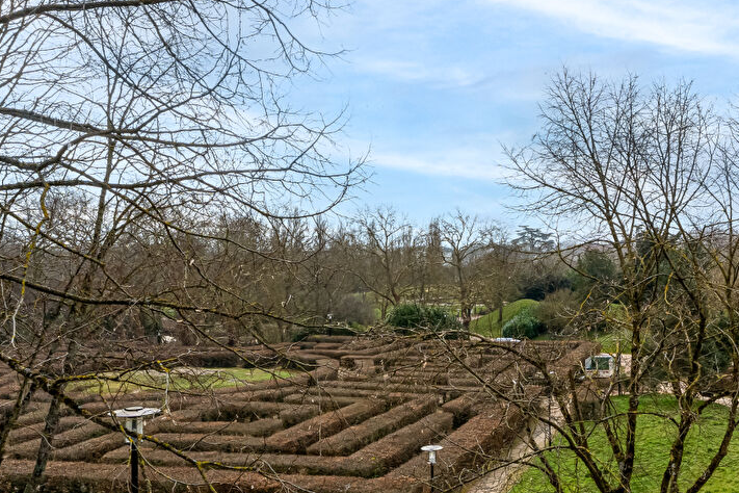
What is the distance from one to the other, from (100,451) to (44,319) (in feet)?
40.5

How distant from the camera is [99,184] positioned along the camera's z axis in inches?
149

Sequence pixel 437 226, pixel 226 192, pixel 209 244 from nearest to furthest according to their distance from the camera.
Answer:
pixel 226 192 → pixel 209 244 → pixel 437 226

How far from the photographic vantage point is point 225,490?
14568 millimetres

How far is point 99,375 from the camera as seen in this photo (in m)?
4.56

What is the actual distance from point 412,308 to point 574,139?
23.6 metres

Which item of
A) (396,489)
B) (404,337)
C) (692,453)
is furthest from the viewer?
(692,453)

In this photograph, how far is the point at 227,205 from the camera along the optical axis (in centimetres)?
429

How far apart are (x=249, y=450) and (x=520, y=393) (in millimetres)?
11809

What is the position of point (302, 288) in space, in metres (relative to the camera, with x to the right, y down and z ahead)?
(-0.58, 0.41, 8.00)

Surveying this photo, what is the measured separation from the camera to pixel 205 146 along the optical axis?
163 inches

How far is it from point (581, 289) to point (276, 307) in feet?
54.4

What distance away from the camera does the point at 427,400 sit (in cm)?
2275

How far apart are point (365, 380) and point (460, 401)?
3976 millimetres

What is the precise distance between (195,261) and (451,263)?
38.8 meters

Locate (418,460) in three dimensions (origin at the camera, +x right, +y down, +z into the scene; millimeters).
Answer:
(1174, 4777, 17882)

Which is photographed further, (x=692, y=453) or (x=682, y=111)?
(x=692, y=453)

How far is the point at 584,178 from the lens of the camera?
8664 millimetres

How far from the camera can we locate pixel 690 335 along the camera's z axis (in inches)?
284

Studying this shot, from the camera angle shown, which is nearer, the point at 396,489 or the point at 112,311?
the point at 112,311

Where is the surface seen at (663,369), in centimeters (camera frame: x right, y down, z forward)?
(297, 125, 764)

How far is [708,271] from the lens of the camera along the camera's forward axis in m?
8.36

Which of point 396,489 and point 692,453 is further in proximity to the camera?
point 692,453
